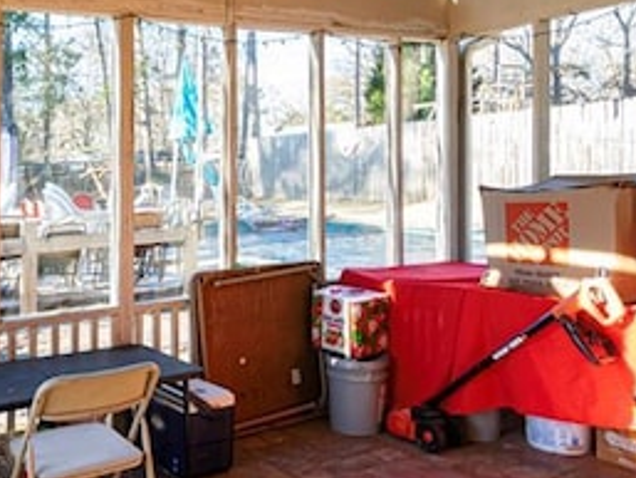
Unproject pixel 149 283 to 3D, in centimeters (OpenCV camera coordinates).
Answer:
(-100, 27, 434)

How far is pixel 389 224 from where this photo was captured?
556cm

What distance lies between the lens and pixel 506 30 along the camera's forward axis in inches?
212

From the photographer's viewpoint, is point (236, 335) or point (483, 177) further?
point (483, 177)

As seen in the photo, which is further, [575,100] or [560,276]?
[575,100]

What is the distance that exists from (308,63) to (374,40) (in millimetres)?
631

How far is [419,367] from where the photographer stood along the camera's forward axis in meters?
4.60

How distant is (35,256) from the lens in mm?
3835

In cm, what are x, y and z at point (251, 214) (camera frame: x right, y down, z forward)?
(-44, -16, 477)

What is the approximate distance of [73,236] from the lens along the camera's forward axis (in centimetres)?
399

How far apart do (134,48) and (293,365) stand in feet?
7.18

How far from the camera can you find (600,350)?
4050 mm

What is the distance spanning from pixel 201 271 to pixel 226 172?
63 centimetres

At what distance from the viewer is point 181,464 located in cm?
370

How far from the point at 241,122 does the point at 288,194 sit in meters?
0.62

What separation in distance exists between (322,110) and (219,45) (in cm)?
88

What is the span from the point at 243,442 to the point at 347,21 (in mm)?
2791

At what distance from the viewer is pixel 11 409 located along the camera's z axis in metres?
3.02

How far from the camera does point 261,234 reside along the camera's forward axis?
485 cm

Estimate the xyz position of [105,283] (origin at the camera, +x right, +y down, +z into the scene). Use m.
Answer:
(-1.23, 0.26, 4.17)
